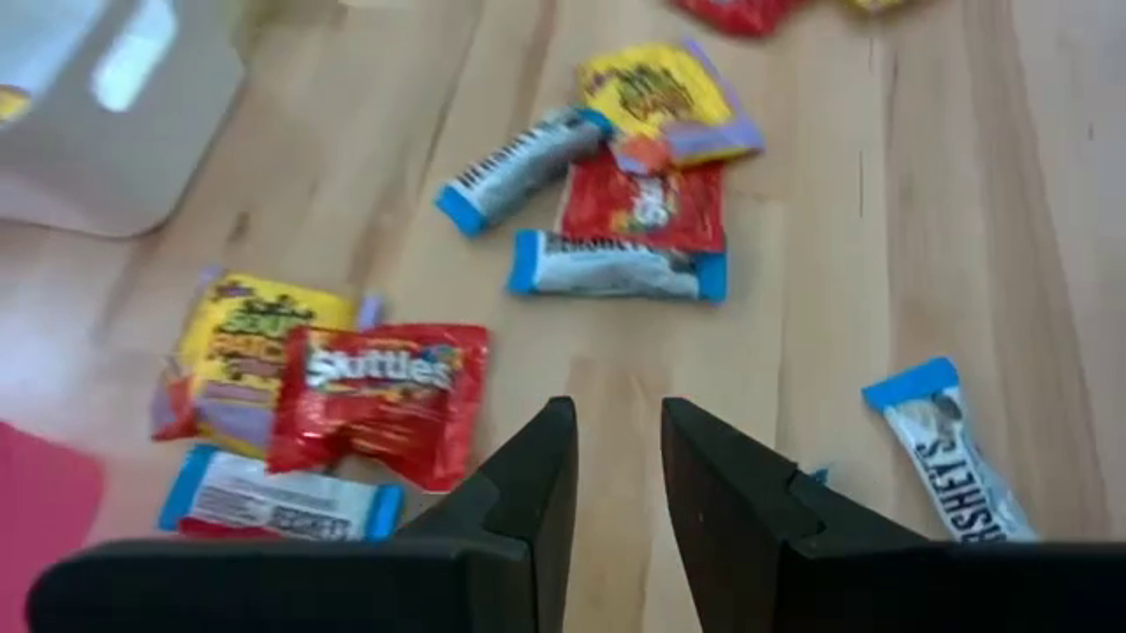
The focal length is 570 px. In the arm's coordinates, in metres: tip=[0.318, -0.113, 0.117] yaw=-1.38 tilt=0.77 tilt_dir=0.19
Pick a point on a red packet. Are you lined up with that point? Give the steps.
Red packet: at (658, 211)
Going straight down, the gripper lands at: (594, 500)
Error right in the picture ≈ 0.029 m
Error up in the picture ≈ 0.120 m
Picture right, in the arm's axes = (cos(yaw), sin(yaw)) = (cos(-1.38), sin(-1.38)) = (0.190, -0.982)
Picture up, in the arm's axes = (-sin(yaw), cos(yaw)) = (0.982, 0.190)
Move = error right · picture right + error up · picture up = 0.029 · (0.190, -0.982) + 0.120 · (0.982, 0.190) = (0.123, -0.006) m
New position = tip + move = (0.318, -0.113) + (0.123, -0.006) = (0.441, -0.119) m
Length of the move = √(0.123² + (-0.006)²) = 0.123 m
Lined up (within 0.02 m)? 0.123 ≥ 0.02, so no
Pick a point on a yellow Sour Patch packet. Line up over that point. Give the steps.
Yellow Sour Patch packet: at (655, 85)
Going straight down, the gripper lands at: (594, 500)
Error right in the picture ≈ 0.033 m
Error up in the picture ≈ 0.199 m
Picture right, in the arm's axes = (cos(yaw), sin(yaw)) = (cos(-1.38), sin(-1.38)) = (0.190, -0.982)
Picture up, in the arm's axes = (-sin(yaw), cos(yaw)) = (0.982, 0.190)
Move = error right · picture right + error up · picture up = 0.033 · (0.190, -0.982) + 0.199 · (0.982, 0.190) = (0.202, 0.005) m
New position = tip + move = (0.318, -0.113) + (0.202, 0.005) = (0.520, -0.108) m
Length of the move = √(0.202² + 0.005²) = 0.202 m
Already lined up (within 0.02 m)? 0.202 ≥ 0.02, so no
